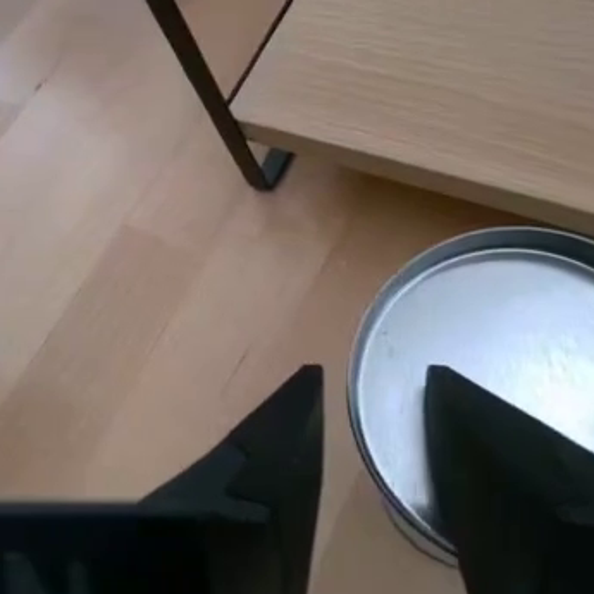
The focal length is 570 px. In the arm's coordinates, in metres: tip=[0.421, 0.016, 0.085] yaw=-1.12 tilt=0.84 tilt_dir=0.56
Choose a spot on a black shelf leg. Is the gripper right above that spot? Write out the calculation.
Black shelf leg: at (221, 104)
Going straight down, the gripper lands at: (376, 406)
Offset right in the image ≈ -0.052 m
Offset up in the image ≈ 0.126 m
Image right, in the arm's axes = (cos(yaw), sin(yaw)) = (cos(-1.12), sin(-1.12)) = (0.436, -0.900)
Image up, in the arm's axes = (-sin(yaw), cos(yaw)) = (0.900, 0.436)
Move = offset right × image right + offset up × image up = -0.052 × (0.436, -0.900) + 0.126 × (0.900, 0.436) = (0.091, 0.102) m
Target = tip + move = (0.421, 0.016) + (0.091, 0.102) = (0.512, 0.118) m
Distance to move = √(0.091² + 0.102²) = 0.137 m
Lined up (within 0.02 m)? 0.137 ≥ 0.02, so no
